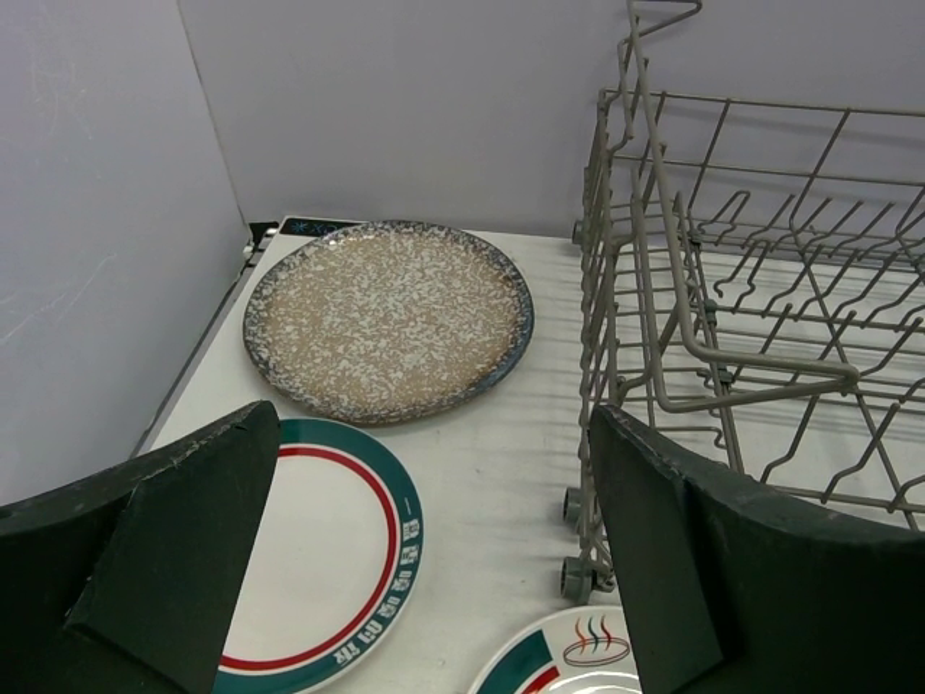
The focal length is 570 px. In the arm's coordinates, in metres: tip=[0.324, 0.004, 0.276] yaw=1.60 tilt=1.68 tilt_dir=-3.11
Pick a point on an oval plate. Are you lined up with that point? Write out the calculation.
Oval plate: at (573, 651)
Going straight down, the gripper lands: below the image
Error right in the image ≈ 0.086 m
Error up in the image ≈ 0.023 m
Image right, in the arm's axes = (cos(yaw), sin(yaw)) = (cos(1.60), sin(1.60)) = (-0.029, 1.000)
Image up, in the arm's axes = (-sin(yaw), cos(yaw)) = (-1.000, -0.029)
Move = error right × image right + error up × image up = 0.086 × (-0.029, 1.000) + 0.023 × (-1.000, -0.029) = (-0.025, 0.085) m
Target = tip + move = (0.324, 0.004) + (-0.025, 0.085) = (0.299, 0.089) m
Length of the move = √((-0.025)² + 0.085²) = 0.089 m
Lined up (within 0.02 m)? 0.089 ≥ 0.02, so no
